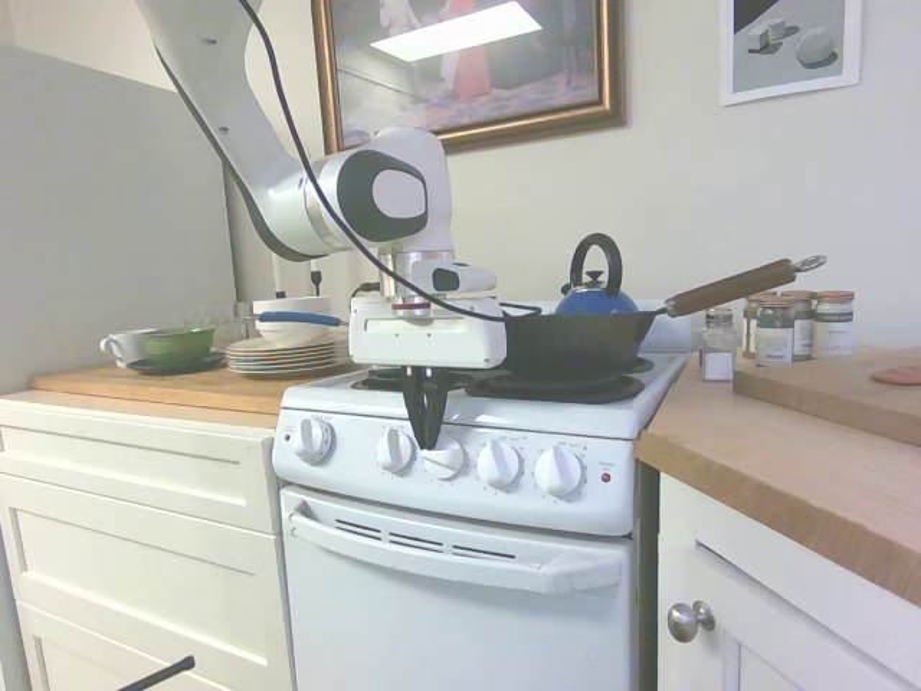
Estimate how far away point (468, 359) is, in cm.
59.8
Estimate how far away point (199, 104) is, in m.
0.514
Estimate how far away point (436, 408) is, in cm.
64.6
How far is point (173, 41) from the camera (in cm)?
45.4
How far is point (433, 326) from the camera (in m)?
0.620
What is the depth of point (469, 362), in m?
0.598
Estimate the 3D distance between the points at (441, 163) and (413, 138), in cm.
3.9
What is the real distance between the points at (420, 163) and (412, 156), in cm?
1.2
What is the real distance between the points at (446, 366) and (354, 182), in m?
0.230
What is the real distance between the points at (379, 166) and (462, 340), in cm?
19.3
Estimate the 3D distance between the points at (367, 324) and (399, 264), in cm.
10.4
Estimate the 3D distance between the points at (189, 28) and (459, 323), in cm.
34.4
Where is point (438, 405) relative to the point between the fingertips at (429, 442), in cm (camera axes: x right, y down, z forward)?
1.1, -4.5, -1.4
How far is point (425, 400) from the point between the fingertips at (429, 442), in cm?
5.3
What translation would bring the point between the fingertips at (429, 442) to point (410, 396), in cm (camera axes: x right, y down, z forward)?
-2.1, -5.4, -0.7
